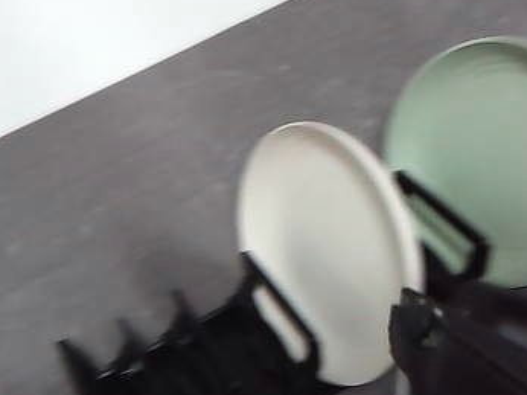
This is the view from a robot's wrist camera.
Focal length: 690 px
### Locate a cream-white plate and estimate the distance from the camera (m).
<323, 252>, 0.561 metres

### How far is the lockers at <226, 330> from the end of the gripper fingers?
I'd need a view that shows the lockers, and this one doesn't.

